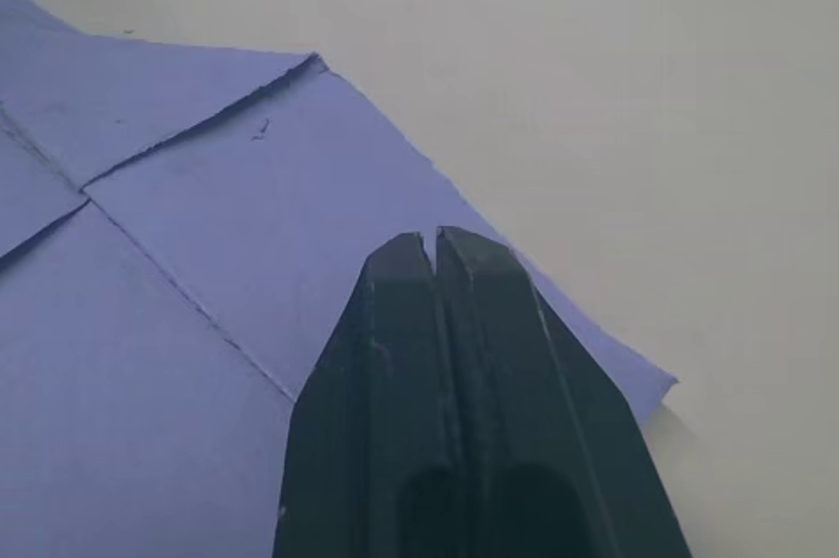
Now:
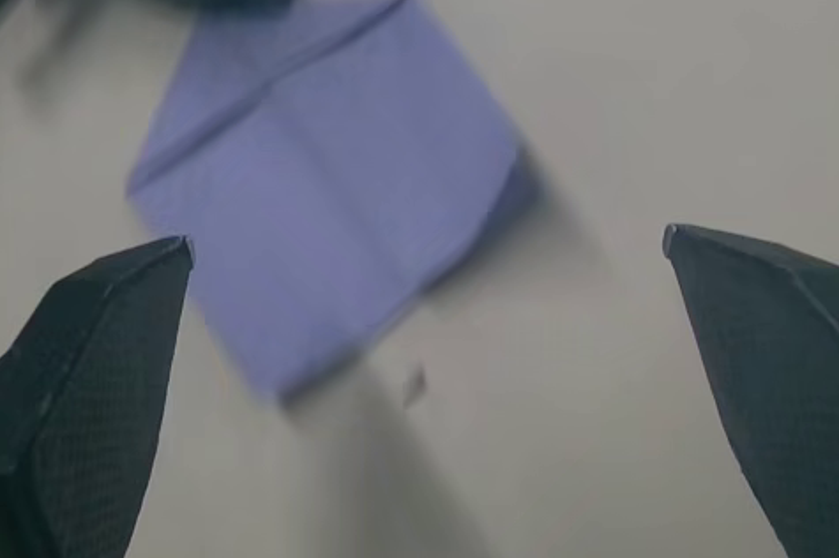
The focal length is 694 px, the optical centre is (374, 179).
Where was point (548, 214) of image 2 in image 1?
[677, 441]
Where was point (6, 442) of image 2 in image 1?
on the gripper
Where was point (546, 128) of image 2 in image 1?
[634, 294]
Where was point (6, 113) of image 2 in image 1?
out of view
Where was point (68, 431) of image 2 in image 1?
on the gripper
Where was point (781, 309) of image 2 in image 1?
on the gripper
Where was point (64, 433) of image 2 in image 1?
on the gripper
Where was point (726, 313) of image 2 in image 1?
on the gripper
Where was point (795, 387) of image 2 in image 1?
on the gripper
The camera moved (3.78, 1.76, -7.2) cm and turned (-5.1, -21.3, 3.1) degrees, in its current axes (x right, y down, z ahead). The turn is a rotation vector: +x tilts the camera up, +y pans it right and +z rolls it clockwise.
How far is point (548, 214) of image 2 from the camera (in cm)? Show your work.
Same point in image 1: (677, 441)
Lens distortion: small
Without the rotation = (677, 441) rotated by (5.1, 21.3, -3.1) degrees = (1064, 408)
Shift in x = 1064 - 548 = 516 px
Pixels from centre = 1064 - 374 = 690 px
Depth = (focal length · move right - pixels from centre · move ahead) / shift = (694 · 3.78 - 690 · (-7.2)) / 516 = (2623.32 - (-4968)) / 516 = 7591.32 / 516 = 14.7 cm
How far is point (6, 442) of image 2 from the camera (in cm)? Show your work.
Same point in image 1: it moves with the camera, so can't triangulate
Depth by eye ≈ 5.7 cm
